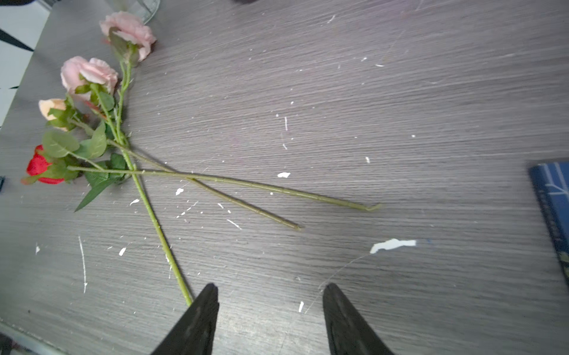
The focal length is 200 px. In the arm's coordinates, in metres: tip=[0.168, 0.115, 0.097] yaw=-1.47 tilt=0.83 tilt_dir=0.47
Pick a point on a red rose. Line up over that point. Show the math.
Red rose: pixel (38, 164)
Spot straight below the gripper: (309, 268)
Gap right in the image ≈ -0.380 m
Gap up in the image ≈ 0.127 m
Image right, in the arm's axes = (cos(yaw), sin(yaw)) = (cos(-1.47), sin(-1.47)) = (0.101, -0.995)
Image up, in the arm's axes = (-sin(yaw), cos(yaw)) = (0.995, 0.101)
Move = gap right × image right + gap up × image up = -0.380 × (0.101, -0.995) + 0.127 × (0.995, 0.101) = (0.088, 0.391) m
New position = tip + move = (0.168, 0.115) + (0.088, 0.391) = (0.256, 0.506) m
Distance to move = √(0.088² + 0.391²) = 0.401 m
Lined up to begin with (within 0.02 m)? 0.401 ≥ 0.02, so no
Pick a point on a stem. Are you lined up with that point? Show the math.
Stem: pixel (220, 179)
Spot straight below the gripper: (309, 268)
Gap right in the image ≈ -0.098 m
Gap up in the image ≈ 0.087 m
Image right, in the arm's axes = (cos(yaw), sin(yaw)) = (cos(-1.47), sin(-1.47)) = (0.101, -0.995)
Image up, in the arm's axes = (-sin(yaw), cos(yaw)) = (0.995, 0.101)
Move = gap right × image right + gap up × image up = -0.098 × (0.101, -0.995) + 0.087 × (0.995, 0.101) = (0.077, 0.106) m
New position = tip + move = (0.168, 0.115) + (0.077, 0.106) = (0.245, 0.221) m
Distance to move = √(0.077² + 0.106²) = 0.131 m
Lined up (within 0.02 m)? 0.131 ≥ 0.02, so no
